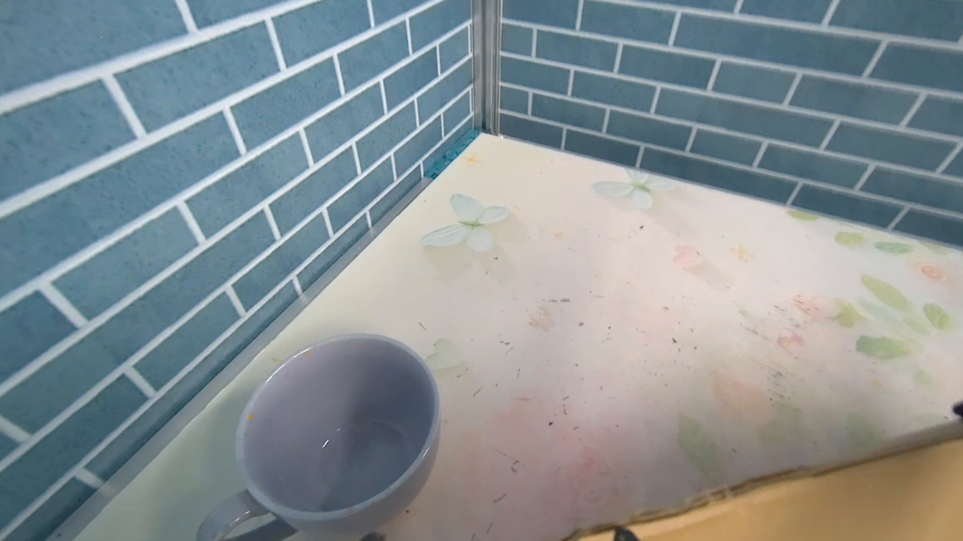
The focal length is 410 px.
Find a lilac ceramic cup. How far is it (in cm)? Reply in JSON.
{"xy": [340, 423], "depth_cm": 31.5}
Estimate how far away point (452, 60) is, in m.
0.581
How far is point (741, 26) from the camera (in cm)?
50.5
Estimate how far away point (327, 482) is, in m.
0.291
